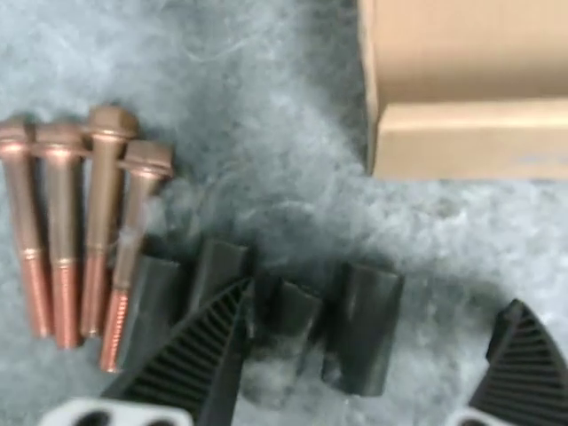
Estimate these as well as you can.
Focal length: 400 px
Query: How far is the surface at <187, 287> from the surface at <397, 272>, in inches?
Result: About 2.4 inches
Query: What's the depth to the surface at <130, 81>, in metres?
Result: About 0.139 metres
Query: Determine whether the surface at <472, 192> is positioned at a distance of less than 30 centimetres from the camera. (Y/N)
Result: Y
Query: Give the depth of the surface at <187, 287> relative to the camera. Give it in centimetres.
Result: About 11.8 centimetres
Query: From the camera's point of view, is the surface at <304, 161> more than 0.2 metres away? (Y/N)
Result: N
